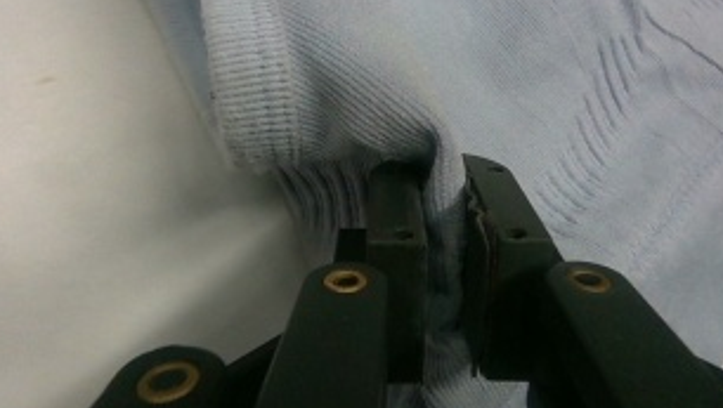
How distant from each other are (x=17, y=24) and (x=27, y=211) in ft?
0.184

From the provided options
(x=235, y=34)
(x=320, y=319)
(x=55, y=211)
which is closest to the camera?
(x=320, y=319)

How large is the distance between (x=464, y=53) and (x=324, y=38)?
3.33 inches

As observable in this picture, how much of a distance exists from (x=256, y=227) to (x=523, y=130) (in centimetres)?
9.4

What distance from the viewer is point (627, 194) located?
17.0 centimetres

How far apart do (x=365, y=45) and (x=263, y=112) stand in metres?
0.023

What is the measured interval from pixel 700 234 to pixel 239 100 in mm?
166

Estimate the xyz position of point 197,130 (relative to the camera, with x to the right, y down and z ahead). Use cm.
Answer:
(-4.4, -2.0, 13.9)

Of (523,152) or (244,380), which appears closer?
(244,380)

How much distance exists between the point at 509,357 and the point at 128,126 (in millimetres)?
109

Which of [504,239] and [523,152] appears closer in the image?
[504,239]

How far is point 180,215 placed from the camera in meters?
0.128

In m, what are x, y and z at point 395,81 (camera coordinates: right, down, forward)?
(0.007, -0.023, 0.096)

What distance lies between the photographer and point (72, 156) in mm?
127

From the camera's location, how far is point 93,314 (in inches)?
4.49

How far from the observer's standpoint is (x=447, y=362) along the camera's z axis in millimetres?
96

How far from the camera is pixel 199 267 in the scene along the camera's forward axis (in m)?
0.124

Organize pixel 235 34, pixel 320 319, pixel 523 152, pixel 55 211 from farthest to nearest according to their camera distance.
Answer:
pixel 523 152
pixel 55 211
pixel 235 34
pixel 320 319

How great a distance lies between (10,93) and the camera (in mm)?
131

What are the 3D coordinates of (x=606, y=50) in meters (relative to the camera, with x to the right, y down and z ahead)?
(0.093, -0.059, 0.188)

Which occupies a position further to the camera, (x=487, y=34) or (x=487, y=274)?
(x=487, y=34)

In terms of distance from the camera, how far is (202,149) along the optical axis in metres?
0.137

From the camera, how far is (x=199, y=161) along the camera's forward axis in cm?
13.5
